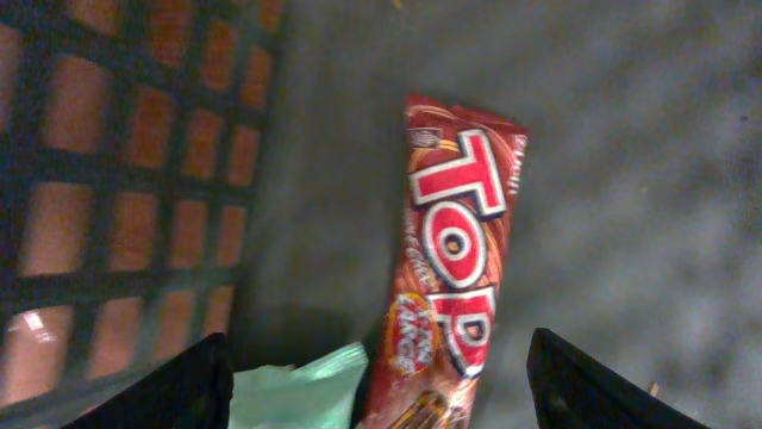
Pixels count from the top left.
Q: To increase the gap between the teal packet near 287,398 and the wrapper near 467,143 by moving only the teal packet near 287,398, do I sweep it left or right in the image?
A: left
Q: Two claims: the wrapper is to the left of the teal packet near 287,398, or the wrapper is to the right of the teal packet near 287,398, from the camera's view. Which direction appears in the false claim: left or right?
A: left
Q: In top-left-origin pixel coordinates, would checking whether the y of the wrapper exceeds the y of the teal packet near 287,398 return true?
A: no
